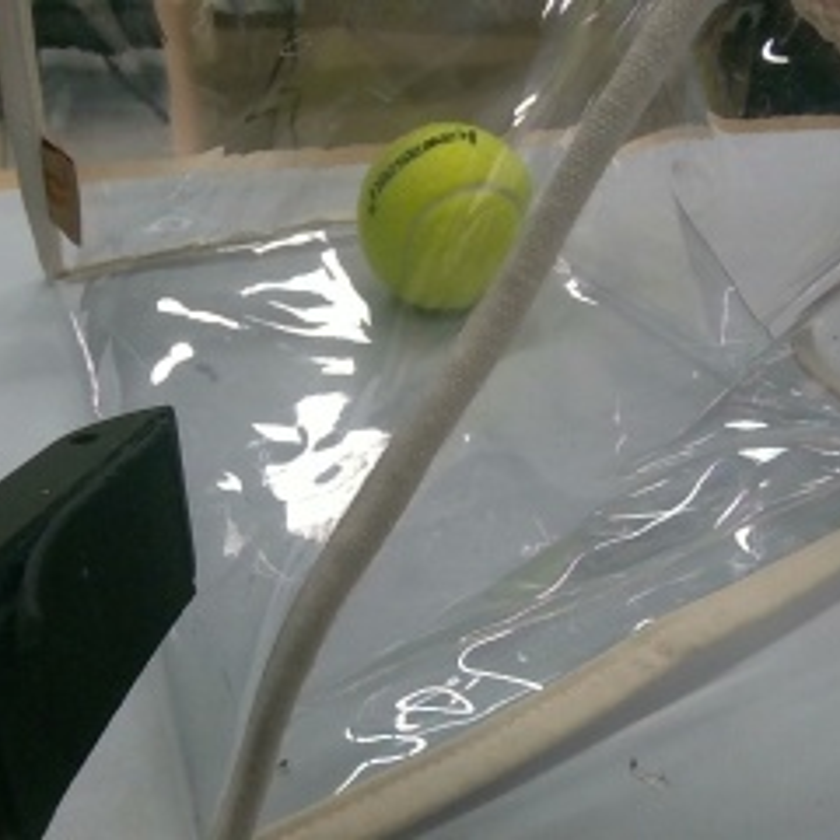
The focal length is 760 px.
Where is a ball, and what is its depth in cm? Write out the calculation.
Pixel: (442, 211)
Opposite edges: (391, 291), (488, 129)
Span in pixels = √((488 - 391)² + (291 - 129)²) = 189 px
True span ≈ 6.7 cm
Distance = focal length × true span / span in pixels = 760 × 6.7 / 189 = 26.9 cm
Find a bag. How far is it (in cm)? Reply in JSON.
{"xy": [582, 526], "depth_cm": 20.4}
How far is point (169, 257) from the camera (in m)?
0.297
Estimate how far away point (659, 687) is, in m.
0.160
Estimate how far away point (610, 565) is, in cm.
19.3
